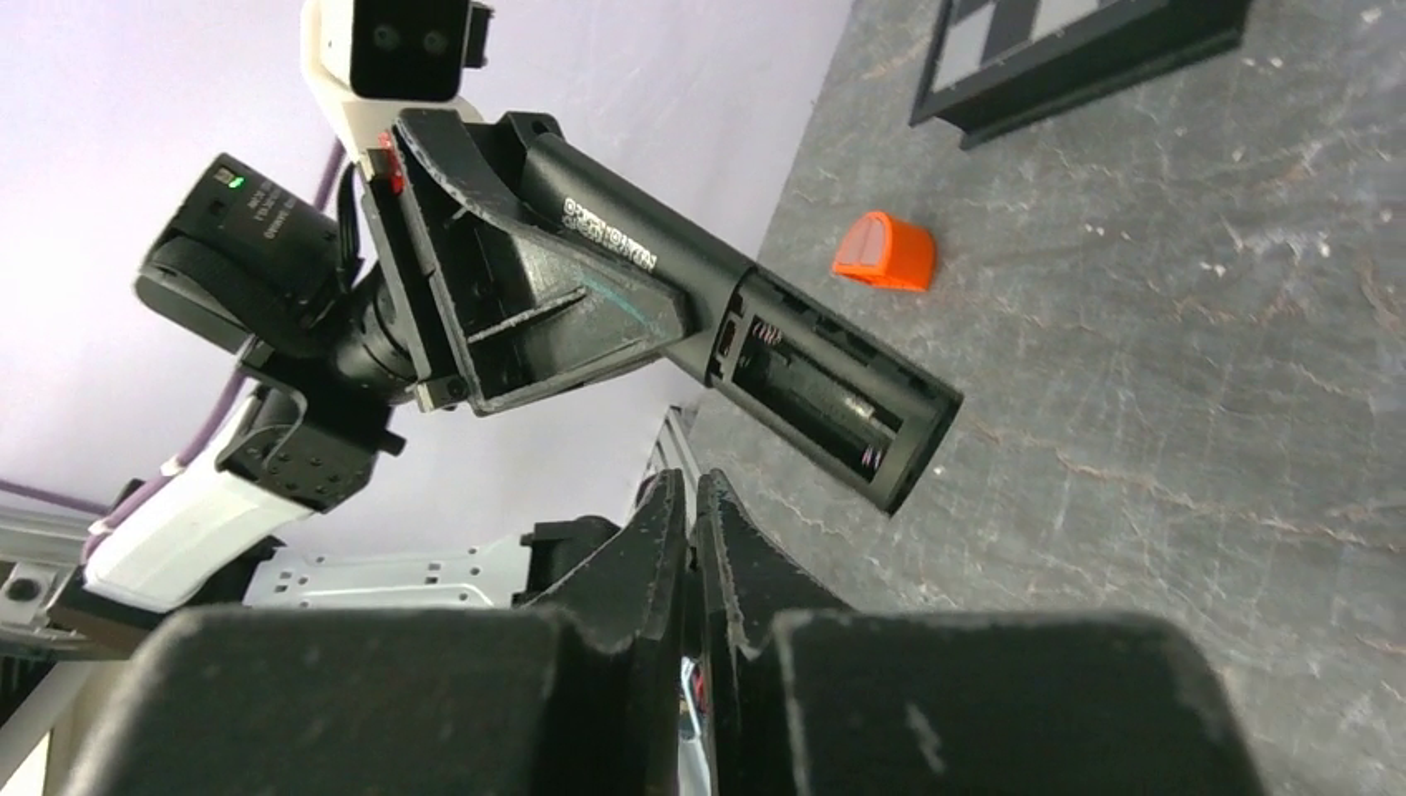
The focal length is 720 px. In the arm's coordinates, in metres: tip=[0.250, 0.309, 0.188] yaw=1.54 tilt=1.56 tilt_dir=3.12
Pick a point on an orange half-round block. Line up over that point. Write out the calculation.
Orange half-round block: at (886, 256)
Going straight down, the gripper lands at: (1255, 618)
Error right in the image ≈ -0.079 m
Error up in the image ≈ 0.232 m
Image right, in the arm's axes = (cos(yaw), sin(yaw)) = (cos(1.54), sin(1.54)) = (0.031, 1.000)
Image up, in the arm's axes = (-sin(yaw), cos(yaw)) = (-1.000, 0.031)
Move = error right × image right + error up × image up = -0.079 × (0.031, 1.000) + 0.232 × (-1.000, 0.031) = (-0.234, -0.072) m
New position = tip + move = (0.250, 0.309) + (-0.234, -0.072) = (0.016, 0.237) m
Distance to move = √((-0.234)² + (-0.072)²) = 0.245 m
Lined up to begin with (within 0.02 m)? 0.245 ≥ 0.02, so no
